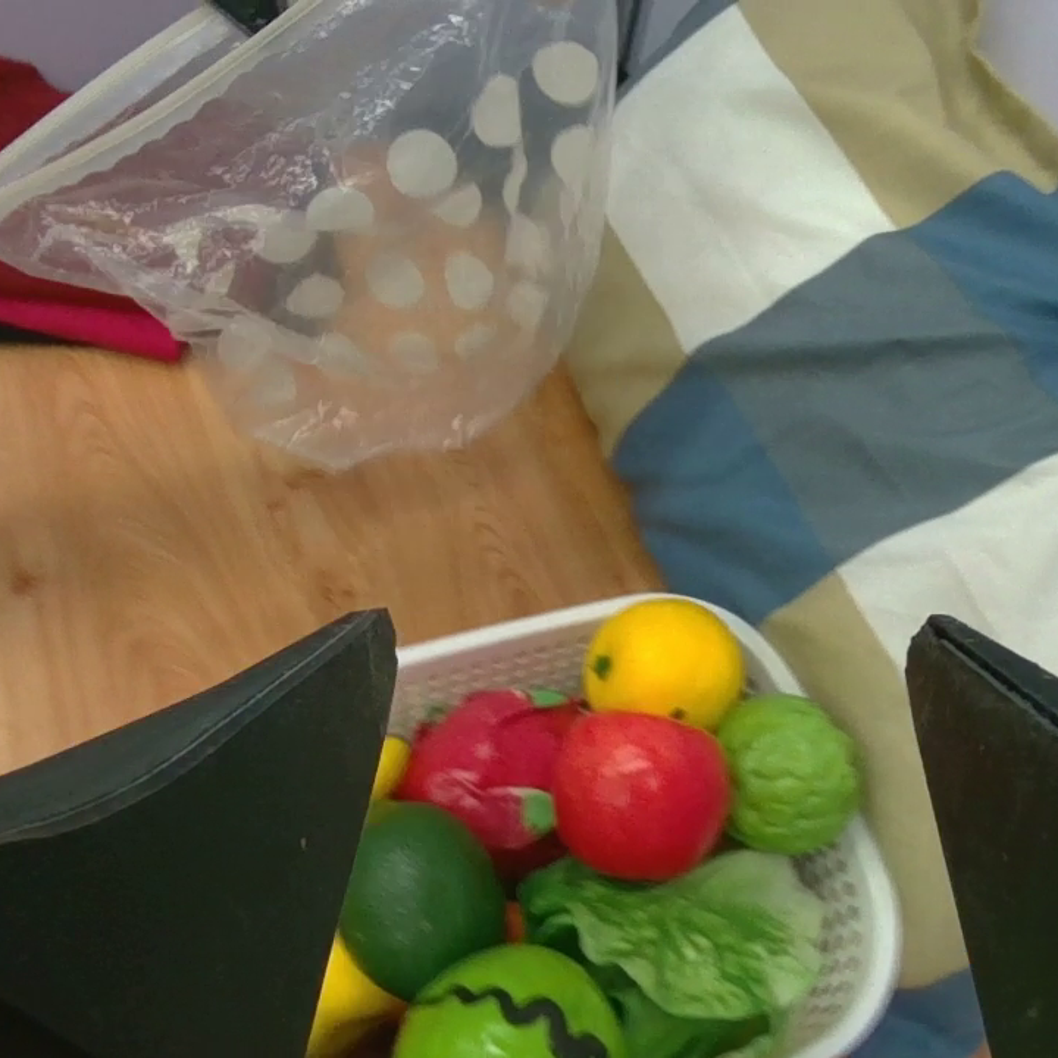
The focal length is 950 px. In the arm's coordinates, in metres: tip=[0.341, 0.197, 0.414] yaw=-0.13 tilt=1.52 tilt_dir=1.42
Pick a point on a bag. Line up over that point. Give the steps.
Bag: at (319, 181)
Going straight down, the gripper lands at: (491, 955)
Error right in the image ≈ -0.104 m
Error up in the image ≈ 0.251 m
Image right, in the arm's axes = (cos(yaw), sin(yaw)) = (cos(-0.13), sin(-0.13)) = (0.992, -0.130)
Image up, in the arm's axes = (-sin(yaw), cos(yaw)) = (0.130, 0.992)
Move = error right · image right + error up · image up = -0.104 · (0.992, -0.130) + 0.251 · (0.130, 0.992) = (-0.071, 0.263) m
Target = tip + move = (0.341, 0.197) + (-0.071, 0.263) = (0.270, 0.460) m
Distance to move = √((-0.071)² + 0.263²) = 0.272 m
Already lined up (within 0.02 m)? 0.272 ≥ 0.02, so no
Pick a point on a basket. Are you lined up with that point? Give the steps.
Basket: at (522, 651)
Going straight down, the gripper lands at: (491, 955)
Error right in the image ≈ 0.009 m
Error up in the image ≈ 0.167 m
Image right, in the arm's axes = (cos(yaw), sin(yaw)) = (cos(-0.13), sin(-0.13)) = (0.992, -0.130)
Image up, in the arm's axes = (-sin(yaw), cos(yaw)) = (0.130, 0.992)
Move = error right · image right + error up · image up = 0.009 · (0.992, -0.130) + 0.167 · (0.130, 0.992) = (0.031, 0.164) m
Target = tip + move = (0.341, 0.197) + (0.031, 0.164) = (0.372, 0.361) m
Distance to move = √(0.031² + 0.164²) = 0.167 m
Lined up (within 0.02 m)? 0.167 ≥ 0.02, so no
